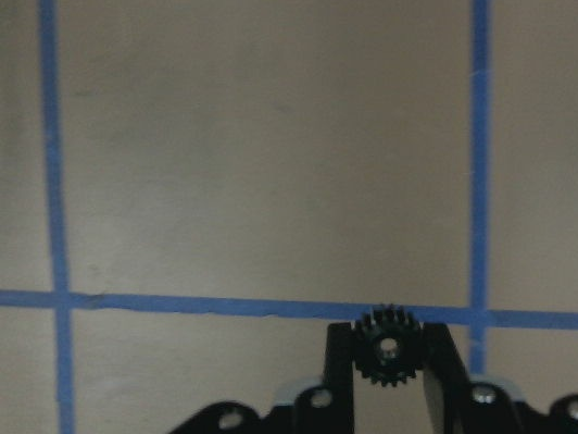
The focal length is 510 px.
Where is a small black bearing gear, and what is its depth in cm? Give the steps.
Location: (389, 347)
Edges: (387, 306), (390, 383)
Size in pixels = √((390 − 387)² + (383 − 306)²) = 77 px
True size ≈ 2.2 cm
Depth = focal length × true size / size in pixels = 510 × 2.2 / 77 = 14.6 cm
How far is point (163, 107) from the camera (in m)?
0.281
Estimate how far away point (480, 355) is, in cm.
28.5
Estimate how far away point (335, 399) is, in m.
0.113
